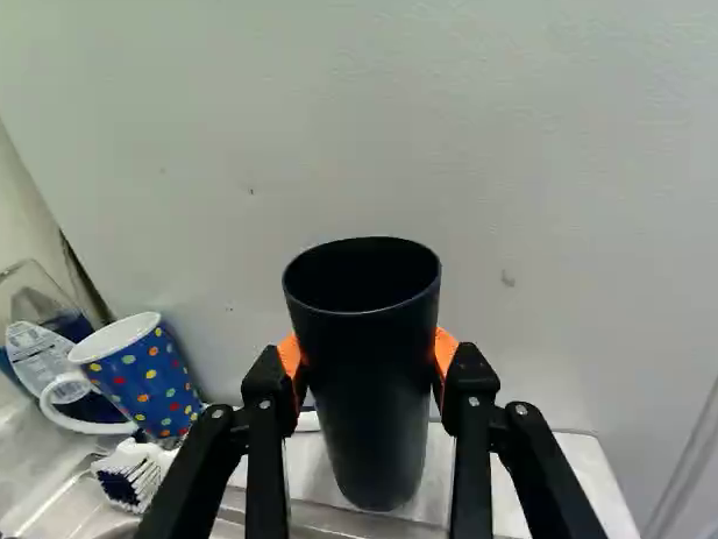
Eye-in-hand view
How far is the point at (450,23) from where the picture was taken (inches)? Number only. 7
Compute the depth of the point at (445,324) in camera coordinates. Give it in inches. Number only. 10
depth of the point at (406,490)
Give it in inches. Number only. 7
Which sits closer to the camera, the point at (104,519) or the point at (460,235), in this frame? point at (460,235)
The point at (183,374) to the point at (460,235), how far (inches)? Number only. 14
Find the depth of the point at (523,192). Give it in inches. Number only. 7
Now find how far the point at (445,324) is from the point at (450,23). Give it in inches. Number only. 8
